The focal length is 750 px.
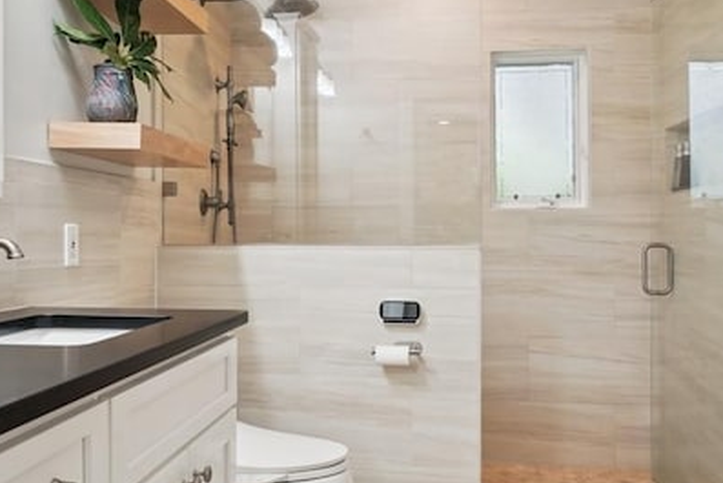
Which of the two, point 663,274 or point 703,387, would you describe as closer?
point 703,387

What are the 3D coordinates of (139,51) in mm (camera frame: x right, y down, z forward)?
(-592, -504, 1975)

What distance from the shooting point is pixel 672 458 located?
10.2 ft

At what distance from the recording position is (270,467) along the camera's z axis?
1.97 metres

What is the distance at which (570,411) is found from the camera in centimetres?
350

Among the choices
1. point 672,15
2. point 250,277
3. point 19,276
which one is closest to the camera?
point 19,276

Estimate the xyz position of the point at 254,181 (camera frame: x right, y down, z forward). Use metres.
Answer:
(-0.41, -0.23, 2.84)

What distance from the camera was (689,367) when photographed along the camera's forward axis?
294 centimetres

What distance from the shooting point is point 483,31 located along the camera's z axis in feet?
11.5

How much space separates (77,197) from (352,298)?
0.95 metres

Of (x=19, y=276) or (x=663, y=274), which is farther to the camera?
(x=663, y=274)

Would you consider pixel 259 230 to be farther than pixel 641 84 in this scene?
No

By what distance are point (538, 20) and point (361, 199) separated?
139 centimetres

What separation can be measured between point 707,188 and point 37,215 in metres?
2.26

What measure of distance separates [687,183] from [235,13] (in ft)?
6.16

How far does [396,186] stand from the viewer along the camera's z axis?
2.74 m

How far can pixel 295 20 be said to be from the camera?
287cm

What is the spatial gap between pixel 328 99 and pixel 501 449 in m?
1.84

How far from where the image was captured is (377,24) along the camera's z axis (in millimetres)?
2826

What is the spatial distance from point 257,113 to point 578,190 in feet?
5.19

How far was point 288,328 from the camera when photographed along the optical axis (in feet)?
8.38

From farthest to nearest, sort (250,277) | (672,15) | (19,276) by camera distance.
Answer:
(672,15) → (250,277) → (19,276)

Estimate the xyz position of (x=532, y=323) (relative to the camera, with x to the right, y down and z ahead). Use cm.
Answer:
(79, 38, 350)
